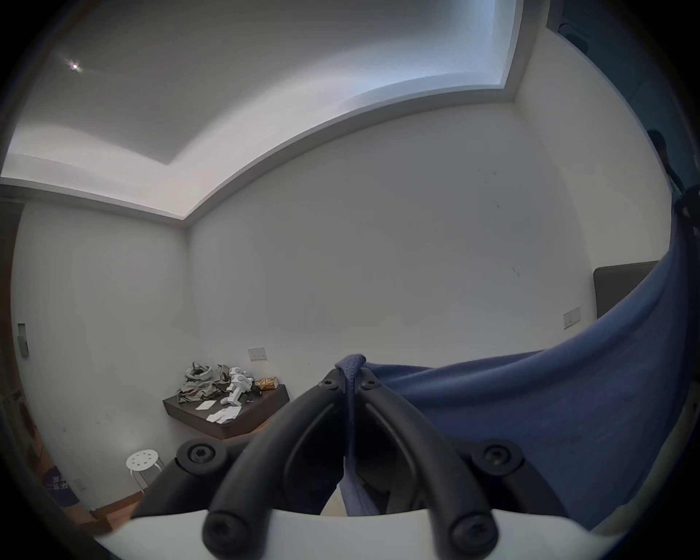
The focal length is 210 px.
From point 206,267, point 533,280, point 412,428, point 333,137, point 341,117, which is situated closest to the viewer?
point 412,428

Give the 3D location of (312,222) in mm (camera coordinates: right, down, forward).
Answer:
(-241, -381, 1297)

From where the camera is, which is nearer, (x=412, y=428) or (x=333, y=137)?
(x=412, y=428)

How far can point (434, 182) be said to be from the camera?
42.25 inches

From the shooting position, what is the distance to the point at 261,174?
1436 mm

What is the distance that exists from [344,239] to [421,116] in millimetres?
1045

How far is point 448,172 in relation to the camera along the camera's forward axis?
3.422 ft

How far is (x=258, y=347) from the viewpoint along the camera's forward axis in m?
1.417

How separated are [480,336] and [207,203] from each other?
234.0 cm

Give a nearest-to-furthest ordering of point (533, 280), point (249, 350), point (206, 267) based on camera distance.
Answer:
point (533, 280), point (249, 350), point (206, 267)

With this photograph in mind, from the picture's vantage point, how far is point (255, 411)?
3.315 ft

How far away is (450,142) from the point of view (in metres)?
1.030

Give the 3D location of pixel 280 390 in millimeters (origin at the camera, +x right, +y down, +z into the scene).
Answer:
(-490, 771, 1278)

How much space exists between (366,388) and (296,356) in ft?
4.471

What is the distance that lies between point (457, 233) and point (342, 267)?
0.697 m

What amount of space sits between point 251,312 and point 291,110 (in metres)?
1.605

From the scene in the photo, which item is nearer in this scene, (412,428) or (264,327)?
(412,428)

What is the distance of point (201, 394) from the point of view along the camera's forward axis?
1.121 m

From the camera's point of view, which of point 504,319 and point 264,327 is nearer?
point 504,319

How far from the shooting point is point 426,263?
1.087 meters

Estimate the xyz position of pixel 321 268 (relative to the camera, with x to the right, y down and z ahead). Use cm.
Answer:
(-17.5, -7.4, 126.9)

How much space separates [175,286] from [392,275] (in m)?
1.938

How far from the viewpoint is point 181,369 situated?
4.377ft
